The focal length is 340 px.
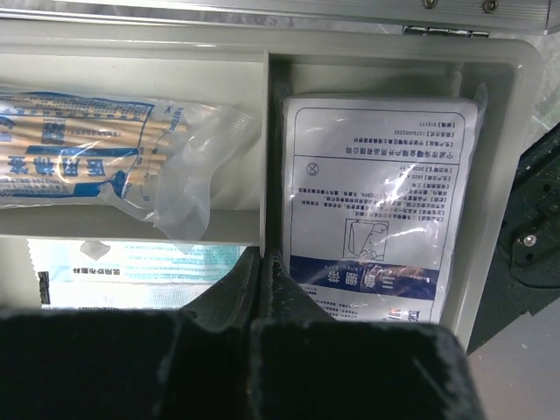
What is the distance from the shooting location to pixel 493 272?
28.0cm

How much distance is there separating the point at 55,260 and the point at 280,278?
129 millimetres

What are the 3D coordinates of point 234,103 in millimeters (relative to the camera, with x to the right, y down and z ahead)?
(-19, -46, 145)

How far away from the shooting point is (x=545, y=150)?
10.00 inches

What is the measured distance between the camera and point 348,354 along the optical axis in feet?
0.103

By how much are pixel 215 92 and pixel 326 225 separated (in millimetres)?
73

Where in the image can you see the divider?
(264, 131)

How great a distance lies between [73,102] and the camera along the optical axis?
0.450 feet

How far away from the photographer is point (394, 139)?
4.42 inches

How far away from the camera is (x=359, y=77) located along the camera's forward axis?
12.9cm

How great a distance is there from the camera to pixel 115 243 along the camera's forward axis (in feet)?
0.541

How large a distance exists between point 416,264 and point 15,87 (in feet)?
0.592

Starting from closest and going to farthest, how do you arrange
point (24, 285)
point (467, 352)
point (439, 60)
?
point (439, 60) → point (24, 285) → point (467, 352)

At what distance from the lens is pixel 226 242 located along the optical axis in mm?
136

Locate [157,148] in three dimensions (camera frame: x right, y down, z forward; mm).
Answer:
(-48, -26, 137)

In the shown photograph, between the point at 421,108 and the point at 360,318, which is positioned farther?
the point at 360,318

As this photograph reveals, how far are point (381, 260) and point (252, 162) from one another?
0.070m

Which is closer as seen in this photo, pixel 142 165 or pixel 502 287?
pixel 142 165
